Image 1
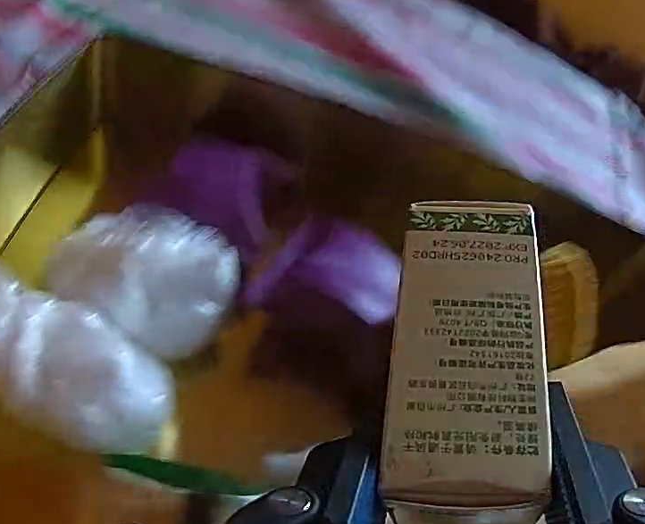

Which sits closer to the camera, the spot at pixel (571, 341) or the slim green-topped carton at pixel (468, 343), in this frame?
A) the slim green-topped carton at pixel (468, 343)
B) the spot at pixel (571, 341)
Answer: A)
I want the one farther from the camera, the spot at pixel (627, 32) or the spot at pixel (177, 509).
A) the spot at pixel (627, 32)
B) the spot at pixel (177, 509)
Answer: A)
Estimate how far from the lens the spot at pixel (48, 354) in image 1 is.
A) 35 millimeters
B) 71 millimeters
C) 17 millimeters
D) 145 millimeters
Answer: D)
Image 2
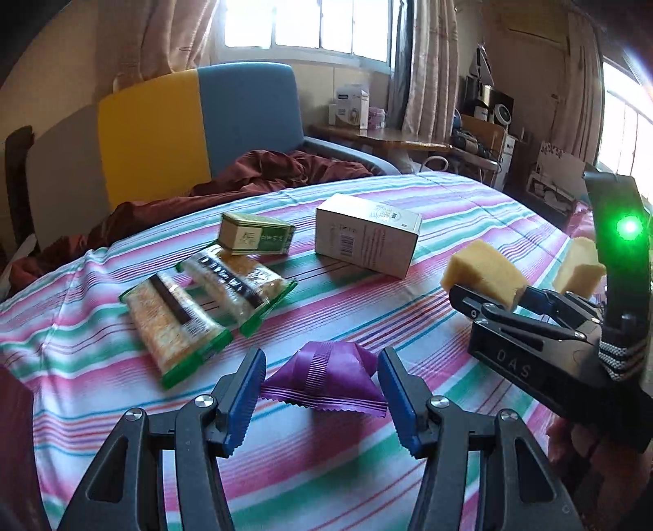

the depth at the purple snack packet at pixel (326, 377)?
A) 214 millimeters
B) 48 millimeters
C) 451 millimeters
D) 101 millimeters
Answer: D)
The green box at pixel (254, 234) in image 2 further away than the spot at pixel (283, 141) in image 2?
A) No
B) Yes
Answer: A)
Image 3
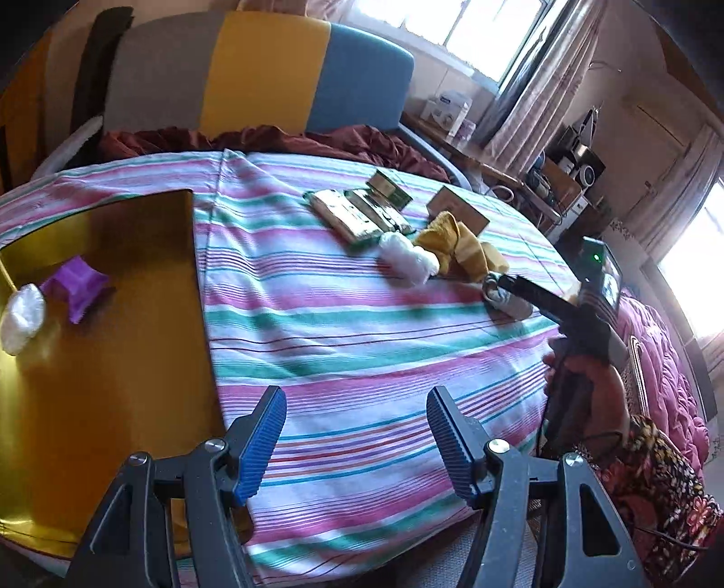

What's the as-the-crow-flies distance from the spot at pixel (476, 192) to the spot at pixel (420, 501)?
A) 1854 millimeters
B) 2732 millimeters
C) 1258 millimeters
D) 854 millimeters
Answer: C)
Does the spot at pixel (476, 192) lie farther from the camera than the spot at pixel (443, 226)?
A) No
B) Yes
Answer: B)
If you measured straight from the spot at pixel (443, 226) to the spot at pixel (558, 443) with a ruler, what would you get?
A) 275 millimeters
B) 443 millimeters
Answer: A)
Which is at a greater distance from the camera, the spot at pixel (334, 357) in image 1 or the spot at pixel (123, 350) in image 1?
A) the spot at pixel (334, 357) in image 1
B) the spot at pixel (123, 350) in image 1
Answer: A)
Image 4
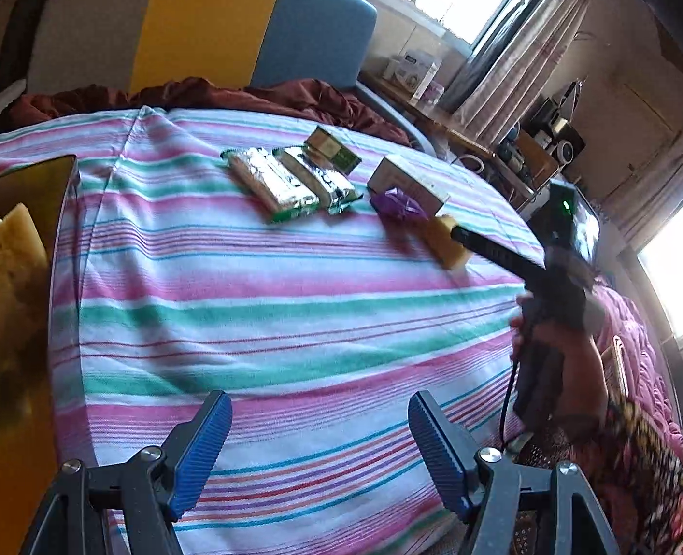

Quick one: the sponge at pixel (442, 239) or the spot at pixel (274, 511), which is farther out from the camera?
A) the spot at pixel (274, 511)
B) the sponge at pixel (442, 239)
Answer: B)
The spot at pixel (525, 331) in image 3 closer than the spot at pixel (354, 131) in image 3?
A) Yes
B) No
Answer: A)
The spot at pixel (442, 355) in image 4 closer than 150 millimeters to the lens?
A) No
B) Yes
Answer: A)
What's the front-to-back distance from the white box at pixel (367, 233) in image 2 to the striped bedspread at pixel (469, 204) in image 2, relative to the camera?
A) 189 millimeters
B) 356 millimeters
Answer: A)
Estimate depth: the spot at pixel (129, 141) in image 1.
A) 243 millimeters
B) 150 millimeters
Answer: A)
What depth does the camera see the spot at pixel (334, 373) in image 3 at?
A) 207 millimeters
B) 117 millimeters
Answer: A)
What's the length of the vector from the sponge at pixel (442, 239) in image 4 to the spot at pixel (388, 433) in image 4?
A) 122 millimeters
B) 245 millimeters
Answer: B)
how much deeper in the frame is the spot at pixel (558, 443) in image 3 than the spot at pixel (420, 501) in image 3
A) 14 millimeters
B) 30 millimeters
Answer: B)
